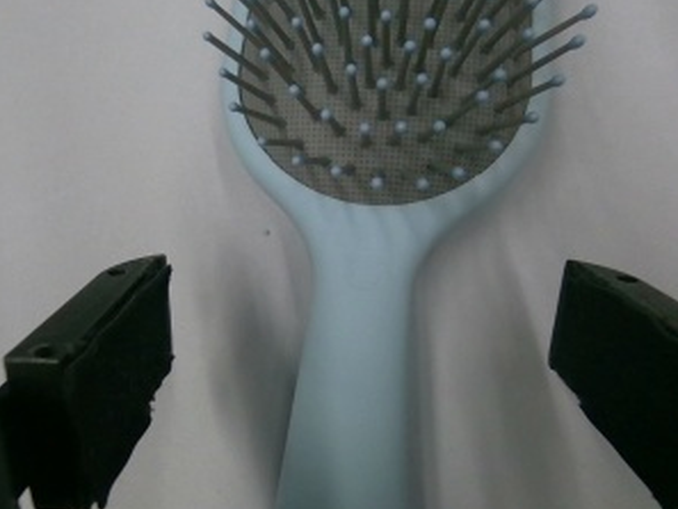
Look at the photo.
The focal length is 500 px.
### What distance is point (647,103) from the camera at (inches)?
Approximately 4.8 in.

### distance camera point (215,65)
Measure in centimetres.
Its depth is about 12.6 cm.

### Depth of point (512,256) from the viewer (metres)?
Point (512,256) sits about 0.117 m away.

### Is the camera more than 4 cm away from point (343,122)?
yes

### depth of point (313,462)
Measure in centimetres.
Roughly 9.5 cm from the viewpoint.

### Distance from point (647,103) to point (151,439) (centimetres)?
It's about 14.2 cm.

